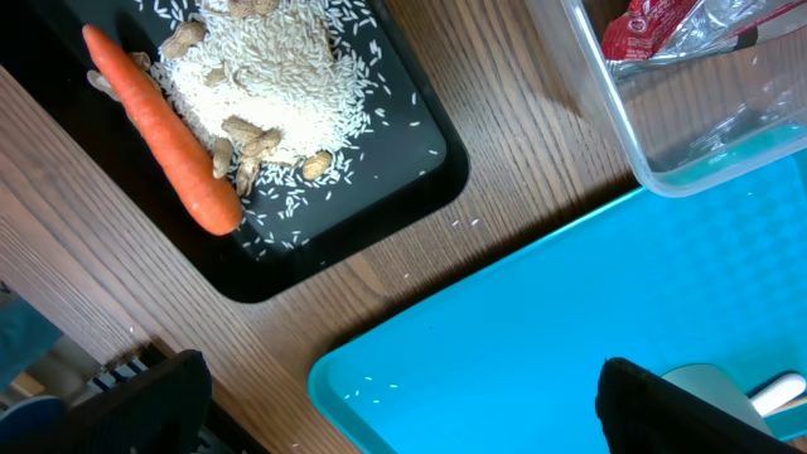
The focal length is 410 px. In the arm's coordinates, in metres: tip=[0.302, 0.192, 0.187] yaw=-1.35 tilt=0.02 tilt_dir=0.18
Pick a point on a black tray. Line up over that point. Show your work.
Black tray: pixel (407, 180)
Where the gripper would land: (404, 154)
Error right in the picture ≈ 0.003 m
Error up in the picture ≈ -0.019 m
Picture right, in the arm's axes = (cos(yaw), sin(yaw)) = (cos(-1.35), sin(-1.35)) = (0.219, -0.976)
Picture up, in the arm's axes = (-sin(yaw), cos(yaw)) = (0.976, 0.219)
Move = error right × picture right + error up × picture up = 0.003 × (0.219, -0.976) + (-0.019) × (0.976, 0.219) = (-0.018, -0.007) m
Goal = tip + move = (0.302, 0.192) + (-0.018, -0.007) = (0.284, 0.185) m
Distance to move = √((-0.018)² + (-0.007)²) = 0.019 m
Lined up to begin with (within 0.02 m)? 0.019 < 0.02, so yes
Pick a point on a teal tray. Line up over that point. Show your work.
Teal tray: pixel (662, 284)
Where the gripper would land: (404, 154)
Error right in the picture ≈ 0.199 m
Error up in the picture ≈ -0.099 m
Picture right, in the arm's axes = (cos(yaw), sin(yaw)) = (cos(-1.35), sin(-1.35)) = (0.219, -0.976)
Picture up, in the arm's axes = (-sin(yaw), cos(yaw)) = (0.976, 0.219)
Move = error right × picture right + error up × picture up = 0.199 × (0.219, -0.976) + (-0.099) × (0.976, 0.219) = (-0.053, -0.216) m
Goal = tip + move = (0.302, 0.192) + (-0.053, -0.216) = (0.249, -0.024) m
Distance to move = √((-0.053)² + (-0.216)²) = 0.222 m
Lined up to begin with (within 0.02 m)? 0.222 ≥ 0.02, so no
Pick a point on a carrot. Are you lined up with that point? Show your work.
Carrot: pixel (208, 197)
Where the gripper would land: (404, 154)
Error right in the picture ≈ -0.122 m
Error up in the picture ≈ -0.022 m
Picture right, in the arm's axes = (cos(yaw), sin(yaw)) = (cos(-1.35), sin(-1.35)) = (0.219, -0.976)
Picture up, in the arm's axes = (-sin(yaw), cos(yaw)) = (0.976, 0.219)
Move = error right × picture right + error up × picture up = -0.122 × (0.219, -0.976) + (-0.022) × (0.976, 0.219) = (-0.048, 0.114) m
Goal = tip + move = (0.302, 0.192) + (-0.048, 0.114) = (0.254, 0.306) m
Distance to move = √((-0.048)² + 0.114²) = 0.124 m
Lined up (within 0.02 m)? 0.124 ≥ 0.02, so no
